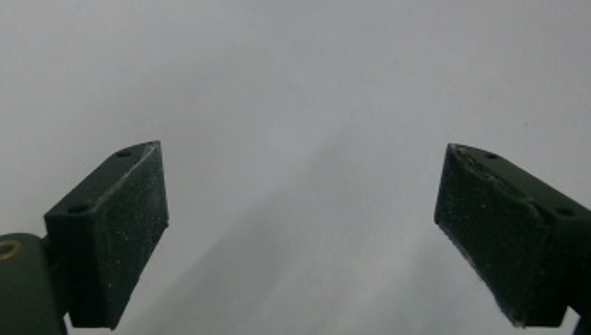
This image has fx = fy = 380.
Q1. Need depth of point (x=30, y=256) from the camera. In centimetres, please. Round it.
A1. About 6 centimetres

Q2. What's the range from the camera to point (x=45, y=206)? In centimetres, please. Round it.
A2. About 14 centimetres

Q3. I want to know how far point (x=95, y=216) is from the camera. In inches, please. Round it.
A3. About 3 inches

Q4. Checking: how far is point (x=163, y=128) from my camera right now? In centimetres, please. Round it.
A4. About 16 centimetres

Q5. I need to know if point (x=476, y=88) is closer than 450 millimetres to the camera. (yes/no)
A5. Yes

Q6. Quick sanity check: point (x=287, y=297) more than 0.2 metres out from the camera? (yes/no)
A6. No

